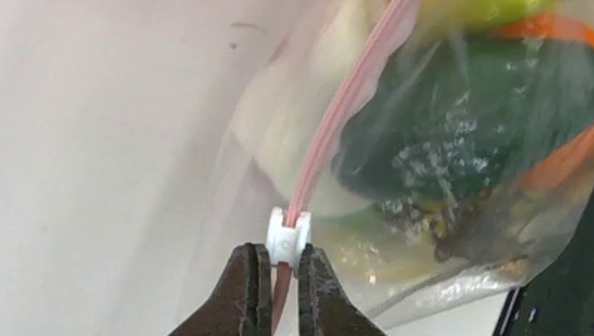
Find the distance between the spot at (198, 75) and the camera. It's about 454 millimeters away.
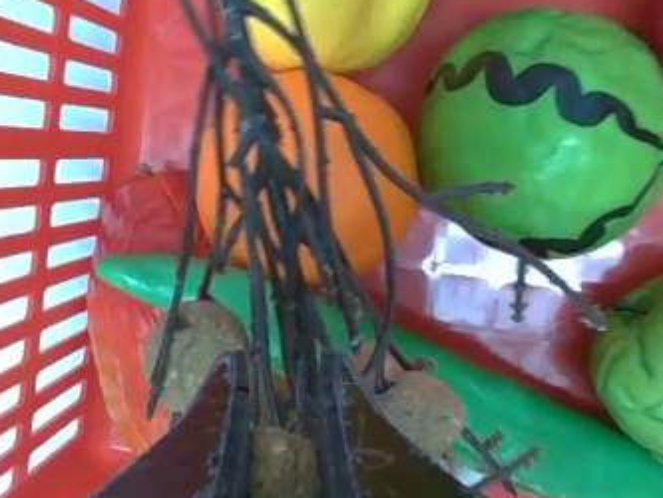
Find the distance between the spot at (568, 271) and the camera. It's about 326 millimeters away.
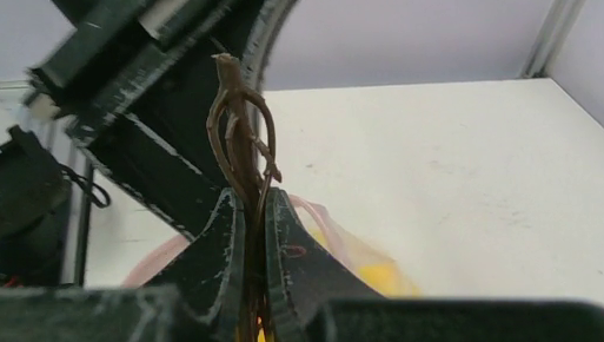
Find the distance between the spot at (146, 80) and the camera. It's about 161 millimeters away.
